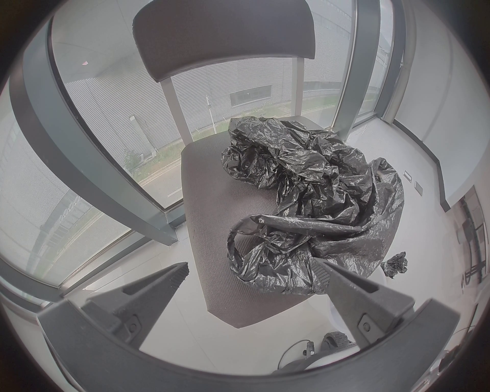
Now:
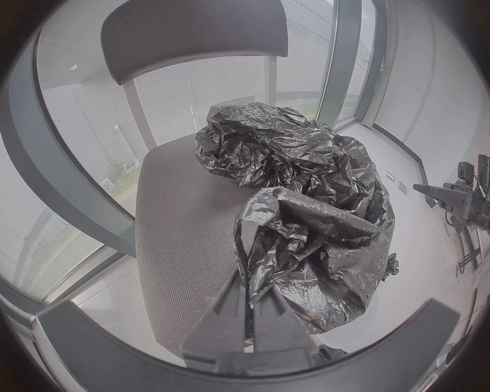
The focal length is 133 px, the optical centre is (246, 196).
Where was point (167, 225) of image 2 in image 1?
[218, 210]
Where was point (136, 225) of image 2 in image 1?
[184, 209]
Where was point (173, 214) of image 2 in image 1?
[223, 200]
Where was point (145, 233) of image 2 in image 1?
[197, 216]
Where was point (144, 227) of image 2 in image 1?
[195, 211]
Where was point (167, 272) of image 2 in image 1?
[221, 248]
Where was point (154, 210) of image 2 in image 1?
[202, 196]
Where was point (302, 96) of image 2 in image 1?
[323, 89]
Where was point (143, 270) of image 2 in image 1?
[197, 248]
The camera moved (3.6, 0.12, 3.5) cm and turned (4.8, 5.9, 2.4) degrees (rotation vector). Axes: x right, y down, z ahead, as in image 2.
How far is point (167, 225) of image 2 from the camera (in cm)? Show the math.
Same point in image 1: (218, 210)
Lens distortion: too large to triangulate
Estimated depth ≈ 13.9 cm
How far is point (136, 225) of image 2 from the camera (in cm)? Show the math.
Same point in image 1: (184, 209)
Lens distortion: too large to triangulate
Estimated depth ≈ 14.6 cm
